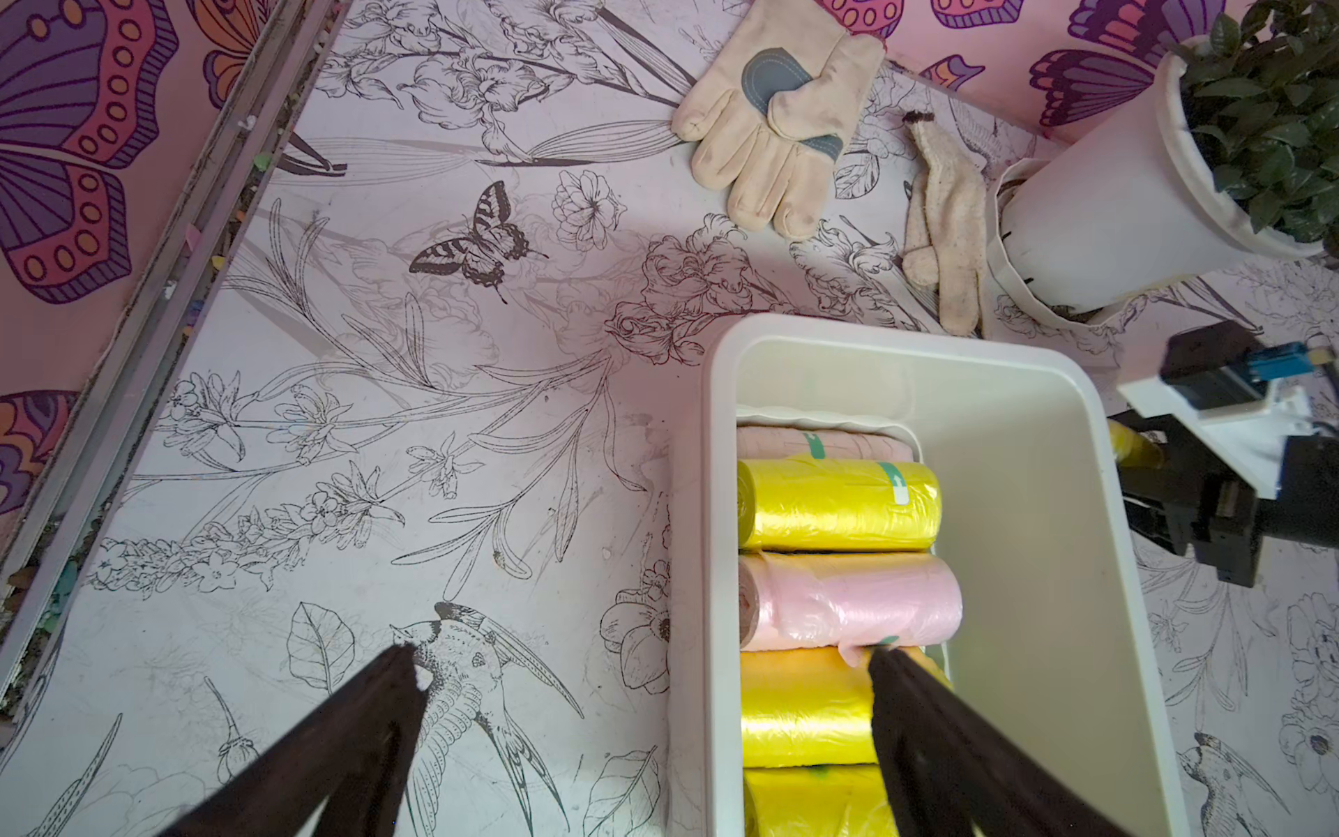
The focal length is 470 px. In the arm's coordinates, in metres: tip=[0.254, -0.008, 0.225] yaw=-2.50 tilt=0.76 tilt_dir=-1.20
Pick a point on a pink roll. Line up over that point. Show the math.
Pink roll: at (848, 600)
Spot straight below the gripper: (566, 587)
Error right in the image ~ 0.140 m
Error up in the image ~ -0.003 m
Image right, in the arm's axes = (cos(yaw), sin(yaw)) = (cos(-2.50), sin(-2.50)) = (-0.801, -0.598)
Image up, in the arm's axes = (-sin(yaw), cos(yaw)) = (0.598, -0.801)
Move = error right * image right + error up * image up = 0.140 * (-0.801, -0.598) + (-0.003) * (0.598, -0.801) = (-0.114, -0.081) m
Goal = tip + move = (0.254, -0.008) + (-0.114, -0.081) = (0.140, -0.089) m
Distance to move = sqrt((-0.114)**2 + (-0.081)**2) = 0.140 m
Lined up already (within 0.02 m)? 0.140 >= 0.02, so no
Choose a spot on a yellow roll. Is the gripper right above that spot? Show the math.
Yellow roll: at (811, 503)
Spot straight below the gripper: (566, 587)
Error right in the image ~ 0.123 m
Error up in the image ~ 0.043 m
Image right, in the arm's axes = (cos(yaw), sin(yaw)) = (cos(-2.50), sin(-2.50)) = (-0.801, -0.598)
Image up, in the arm's axes = (-sin(yaw), cos(yaw)) = (0.598, -0.801)
Move = error right * image right + error up * image up = 0.123 * (-0.801, -0.598) + 0.043 * (0.598, -0.801) = (-0.073, -0.108) m
Goal = tip + move = (0.254, -0.008) + (-0.073, -0.108) = (0.181, -0.116) m
Distance to move = sqrt((-0.073)**2 + (-0.108)**2) = 0.130 m
Lined up (within 0.02 m)? 0.130 >= 0.02, so no
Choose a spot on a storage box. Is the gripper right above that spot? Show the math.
Storage box: at (997, 411)
Spot straight below the gripper: (566, 587)
Error right in the image ~ 0.234 m
Error up in the image ~ 0.091 m
Image right, in the arm's axes = (cos(yaw), sin(yaw)) = (cos(-2.50), sin(-2.50)) = (-0.801, -0.598)
Image up, in the arm's axes = (-sin(yaw), cos(yaw)) = (0.598, -0.801)
Move = error right * image right + error up * image up = 0.234 * (-0.801, -0.598) + 0.091 * (0.598, -0.801) = (-0.133, -0.213) m
Goal = tip + move = (0.254, -0.008) + (-0.133, -0.213) = (0.121, -0.221) m
Distance to move = sqrt((-0.133)**2 + (-0.213)**2) = 0.251 m
Lined up (within 0.02 m)? 0.251 >= 0.02, so no
